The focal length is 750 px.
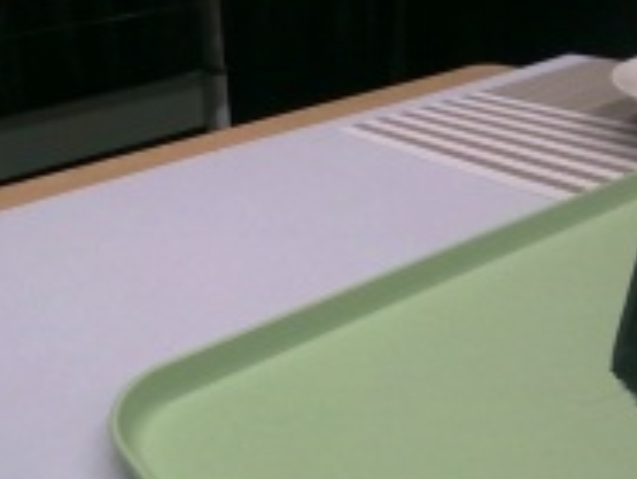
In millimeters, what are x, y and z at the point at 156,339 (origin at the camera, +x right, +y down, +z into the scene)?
(-71, 44, 322)

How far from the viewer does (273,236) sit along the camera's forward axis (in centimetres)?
41.3

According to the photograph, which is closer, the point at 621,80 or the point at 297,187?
the point at 297,187

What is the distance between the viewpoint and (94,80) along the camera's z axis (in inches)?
78.31

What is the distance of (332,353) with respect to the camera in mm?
303

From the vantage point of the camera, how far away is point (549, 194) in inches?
17.86

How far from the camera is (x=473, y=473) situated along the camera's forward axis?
24.4cm

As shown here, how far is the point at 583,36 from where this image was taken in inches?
42.50

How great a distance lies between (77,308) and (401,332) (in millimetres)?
150

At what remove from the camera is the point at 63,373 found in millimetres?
297

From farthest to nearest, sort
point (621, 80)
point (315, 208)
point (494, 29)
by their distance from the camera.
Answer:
point (494, 29)
point (621, 80)
point (315, 208)

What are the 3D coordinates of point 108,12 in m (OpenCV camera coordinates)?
(-0.562, -0.609, 1.948)

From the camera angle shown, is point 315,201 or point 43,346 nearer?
point 43,346

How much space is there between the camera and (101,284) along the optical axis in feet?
1.205

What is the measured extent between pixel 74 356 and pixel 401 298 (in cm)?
14.5

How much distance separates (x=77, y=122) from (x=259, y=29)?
2.233 feet

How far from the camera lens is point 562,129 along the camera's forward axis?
55.1cm

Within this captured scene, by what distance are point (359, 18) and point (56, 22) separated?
3.067 ft

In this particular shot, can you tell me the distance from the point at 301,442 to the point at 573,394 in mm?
98

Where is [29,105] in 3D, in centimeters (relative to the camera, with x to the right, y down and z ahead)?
(-76.9, -35.9, 190.3)

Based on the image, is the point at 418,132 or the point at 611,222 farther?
the point at 418,132

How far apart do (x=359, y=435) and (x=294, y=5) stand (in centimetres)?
209.9

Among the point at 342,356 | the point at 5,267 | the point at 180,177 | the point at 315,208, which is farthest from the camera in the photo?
the point at 180,177
